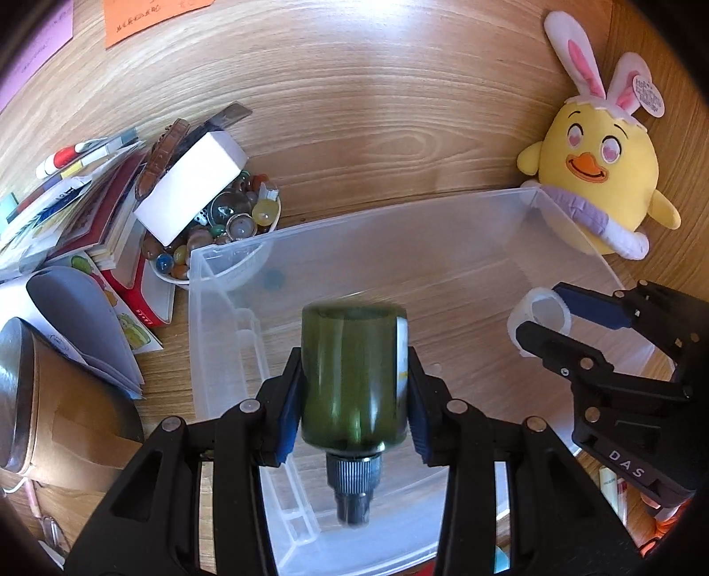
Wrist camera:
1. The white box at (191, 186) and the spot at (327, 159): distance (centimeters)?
12.9 cm
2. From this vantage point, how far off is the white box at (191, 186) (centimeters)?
13.3 cm
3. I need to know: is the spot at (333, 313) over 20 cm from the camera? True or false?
false
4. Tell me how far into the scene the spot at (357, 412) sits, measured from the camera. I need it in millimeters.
78 mm
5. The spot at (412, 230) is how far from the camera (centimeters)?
16.9 cm
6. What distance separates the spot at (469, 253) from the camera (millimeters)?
214 mm
